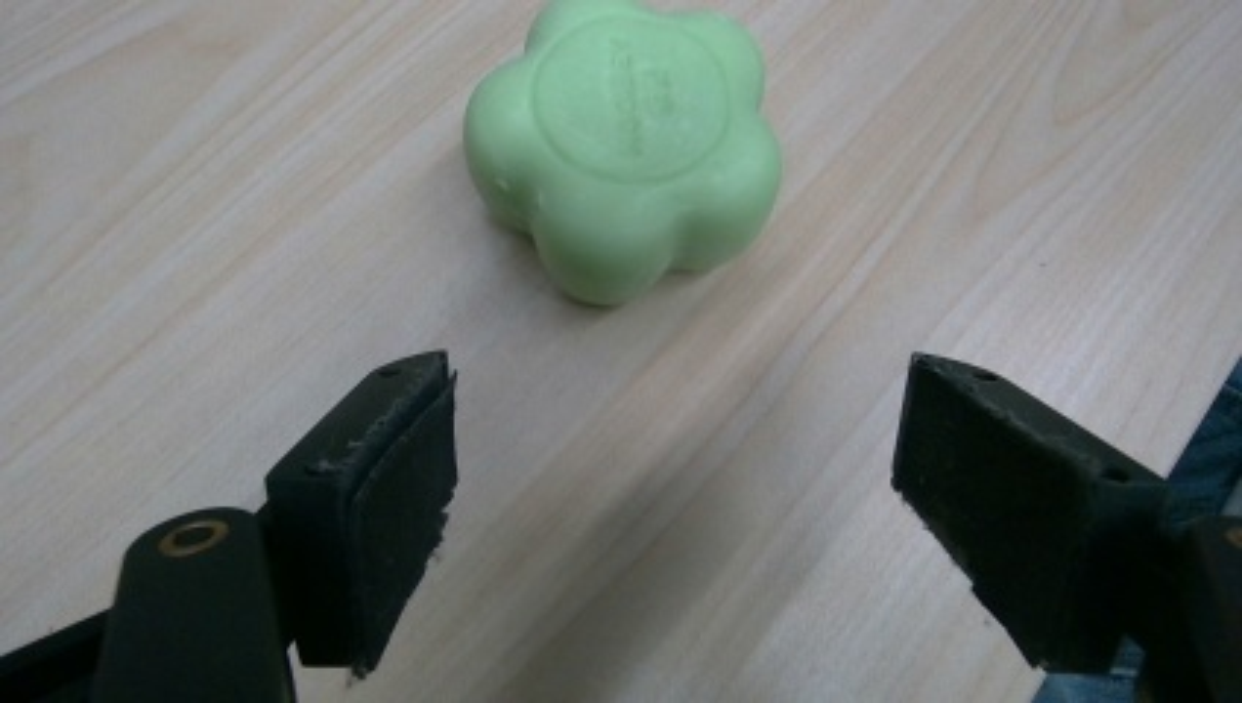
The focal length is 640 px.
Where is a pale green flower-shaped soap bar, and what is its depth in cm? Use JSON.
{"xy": [622, 153], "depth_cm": 11.7}
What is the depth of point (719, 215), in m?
0.12
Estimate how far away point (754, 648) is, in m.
0.13
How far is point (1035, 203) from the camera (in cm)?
15.9
